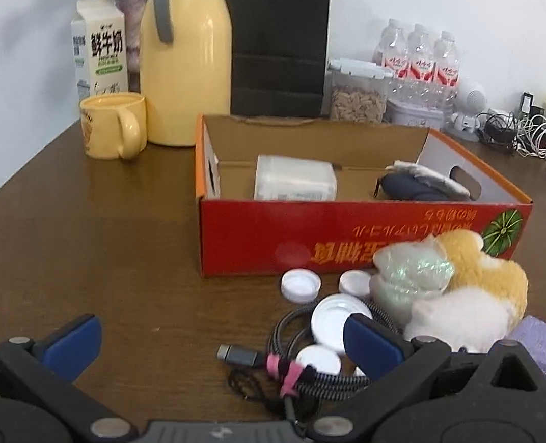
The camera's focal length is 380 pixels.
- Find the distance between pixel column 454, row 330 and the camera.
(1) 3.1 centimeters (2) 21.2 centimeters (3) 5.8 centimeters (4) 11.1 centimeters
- (2)
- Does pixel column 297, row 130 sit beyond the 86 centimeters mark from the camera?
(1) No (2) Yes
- (1)
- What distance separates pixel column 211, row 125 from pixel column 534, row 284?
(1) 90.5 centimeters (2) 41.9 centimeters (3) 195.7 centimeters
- (2)
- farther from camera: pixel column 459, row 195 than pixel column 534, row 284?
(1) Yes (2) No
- (1)
